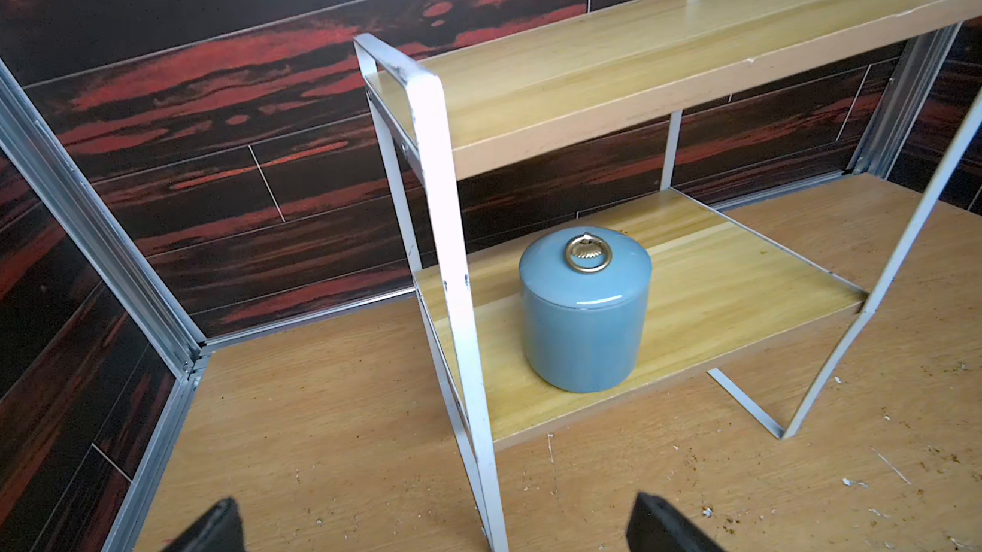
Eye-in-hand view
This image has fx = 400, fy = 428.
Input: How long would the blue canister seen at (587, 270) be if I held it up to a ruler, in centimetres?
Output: around 9.6 centimetres
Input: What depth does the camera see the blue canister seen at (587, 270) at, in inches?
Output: around 8.5 inches
